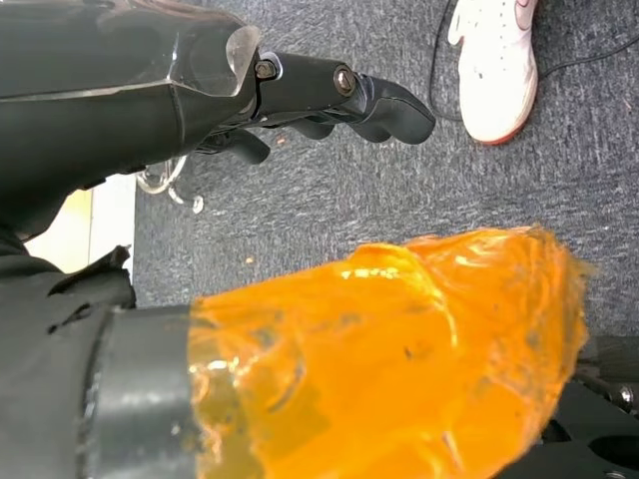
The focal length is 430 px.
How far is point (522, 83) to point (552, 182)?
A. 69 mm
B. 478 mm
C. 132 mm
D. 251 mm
C

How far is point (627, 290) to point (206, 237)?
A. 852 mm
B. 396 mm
A

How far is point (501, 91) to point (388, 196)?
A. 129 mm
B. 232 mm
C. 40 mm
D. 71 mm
B

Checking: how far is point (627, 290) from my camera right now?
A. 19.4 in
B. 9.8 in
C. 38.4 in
A

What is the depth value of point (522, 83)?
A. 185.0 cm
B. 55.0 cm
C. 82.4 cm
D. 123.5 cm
B

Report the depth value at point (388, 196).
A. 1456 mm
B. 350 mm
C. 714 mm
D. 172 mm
C

